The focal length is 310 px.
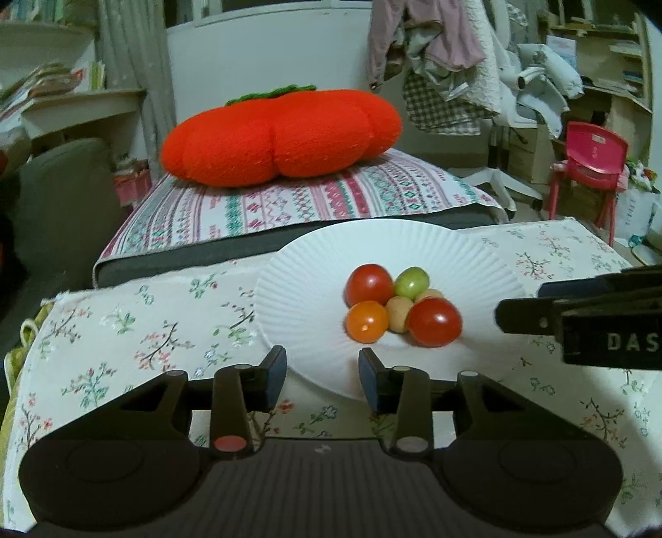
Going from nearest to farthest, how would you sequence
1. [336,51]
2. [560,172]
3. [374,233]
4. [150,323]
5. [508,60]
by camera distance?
[150,323], [374,233], [508,60], [560,172], [336,51]

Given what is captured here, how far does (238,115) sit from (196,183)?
0.479 ft

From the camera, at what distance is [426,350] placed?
210mm

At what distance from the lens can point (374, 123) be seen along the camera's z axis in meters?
0.35

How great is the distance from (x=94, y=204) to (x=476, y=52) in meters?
1.06

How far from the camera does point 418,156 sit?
1.73 m

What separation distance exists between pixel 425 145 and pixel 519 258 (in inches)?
65.10

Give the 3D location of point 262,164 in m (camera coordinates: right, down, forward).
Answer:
(-0.068, -0.137, 0.333)

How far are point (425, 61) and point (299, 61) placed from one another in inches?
35.08

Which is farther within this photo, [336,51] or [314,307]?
[336,51]

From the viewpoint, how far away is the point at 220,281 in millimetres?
292

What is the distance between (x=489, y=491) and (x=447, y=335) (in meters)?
0.17

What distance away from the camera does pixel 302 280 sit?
257mm

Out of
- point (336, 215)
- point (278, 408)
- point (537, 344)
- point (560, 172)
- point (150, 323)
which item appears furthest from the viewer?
point (560, 172)

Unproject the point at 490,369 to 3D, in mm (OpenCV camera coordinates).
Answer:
(101, 51, 161)

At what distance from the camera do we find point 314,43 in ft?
4.35

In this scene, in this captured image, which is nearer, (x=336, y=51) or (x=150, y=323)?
(x=150, y=323)

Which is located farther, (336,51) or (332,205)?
(336,51)

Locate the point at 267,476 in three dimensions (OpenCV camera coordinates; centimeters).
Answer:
(-1.0, 3.7, 5.1)

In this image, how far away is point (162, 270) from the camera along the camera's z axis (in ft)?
1.02

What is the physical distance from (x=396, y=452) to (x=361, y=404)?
0.13 metres

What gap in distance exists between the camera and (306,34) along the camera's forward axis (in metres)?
1.29

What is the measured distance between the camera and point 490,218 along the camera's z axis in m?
0.39
